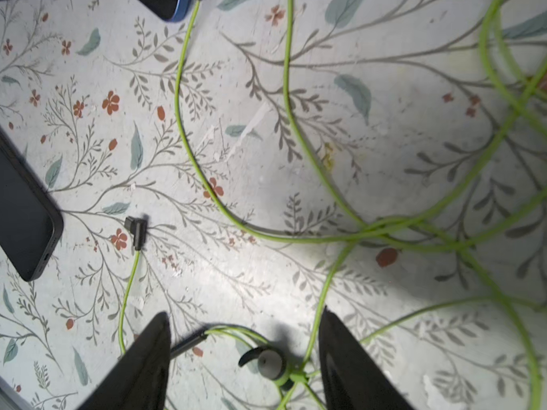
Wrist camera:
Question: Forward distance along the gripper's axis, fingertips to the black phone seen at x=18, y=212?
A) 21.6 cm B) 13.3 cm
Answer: B

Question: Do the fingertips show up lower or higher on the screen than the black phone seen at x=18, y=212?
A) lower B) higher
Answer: A

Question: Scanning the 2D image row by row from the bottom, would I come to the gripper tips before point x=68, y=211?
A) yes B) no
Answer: A

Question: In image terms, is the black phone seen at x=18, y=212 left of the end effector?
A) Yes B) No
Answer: A

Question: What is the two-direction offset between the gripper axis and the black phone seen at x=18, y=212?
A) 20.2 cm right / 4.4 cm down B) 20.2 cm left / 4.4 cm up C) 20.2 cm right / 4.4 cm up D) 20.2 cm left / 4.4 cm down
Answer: D

